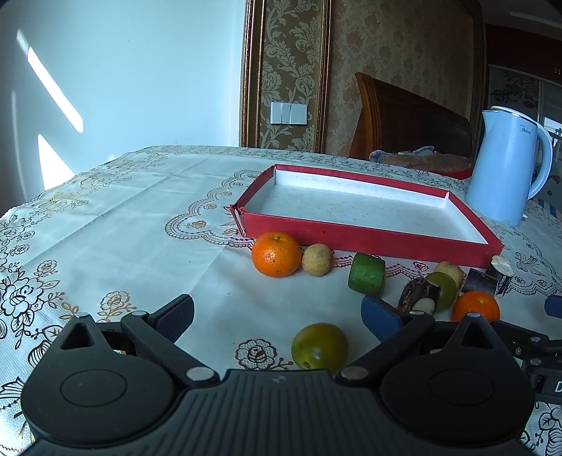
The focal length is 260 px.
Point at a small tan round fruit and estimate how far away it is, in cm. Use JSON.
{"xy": [317, 257], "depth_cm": 22.4}
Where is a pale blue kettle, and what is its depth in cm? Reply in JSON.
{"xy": [500, 187], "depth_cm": 37.4}
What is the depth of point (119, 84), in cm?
68.1
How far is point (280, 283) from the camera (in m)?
0.219
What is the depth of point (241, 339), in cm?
16.3
